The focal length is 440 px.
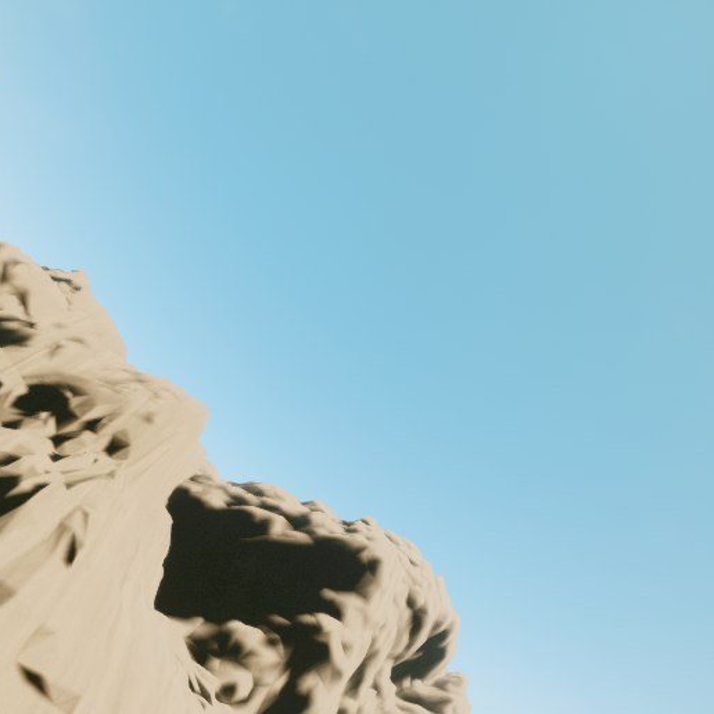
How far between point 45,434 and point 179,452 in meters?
7.20

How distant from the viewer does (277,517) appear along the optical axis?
103 ft

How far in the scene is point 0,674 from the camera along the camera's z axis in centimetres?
1010

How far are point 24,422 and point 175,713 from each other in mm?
12150

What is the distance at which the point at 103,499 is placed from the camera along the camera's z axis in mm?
15691

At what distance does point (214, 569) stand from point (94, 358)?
14.4m

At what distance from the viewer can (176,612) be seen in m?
24.4

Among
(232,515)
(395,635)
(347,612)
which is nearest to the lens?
(347,612)

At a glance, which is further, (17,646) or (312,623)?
(312,623)

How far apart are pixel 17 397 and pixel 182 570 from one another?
14071 mm

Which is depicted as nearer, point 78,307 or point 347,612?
point 347,612

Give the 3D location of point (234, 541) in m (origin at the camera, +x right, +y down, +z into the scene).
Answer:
(-7.79, 11.63, 29.17)

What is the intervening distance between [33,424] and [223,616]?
1502 cm

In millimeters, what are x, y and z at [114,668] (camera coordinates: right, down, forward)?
(-6663, 8498, 12812)

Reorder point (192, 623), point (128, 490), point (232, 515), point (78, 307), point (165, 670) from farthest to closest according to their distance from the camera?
point (78, 307)
point (232, 515)
point (192, 623)
point (128, 490)
point (165, 670)

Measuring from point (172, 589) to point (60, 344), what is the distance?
14816 millimetres

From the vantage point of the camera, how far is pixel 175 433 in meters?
23.2

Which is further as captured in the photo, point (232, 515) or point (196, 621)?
point (232, 515)

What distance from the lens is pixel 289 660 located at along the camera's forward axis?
25.5 m

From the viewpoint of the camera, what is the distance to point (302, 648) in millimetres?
26491

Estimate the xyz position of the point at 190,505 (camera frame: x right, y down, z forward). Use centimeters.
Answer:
(-1119, 983, 3059)

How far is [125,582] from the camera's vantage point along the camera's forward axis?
52.0 ft

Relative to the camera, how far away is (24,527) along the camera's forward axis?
12467 millimetres
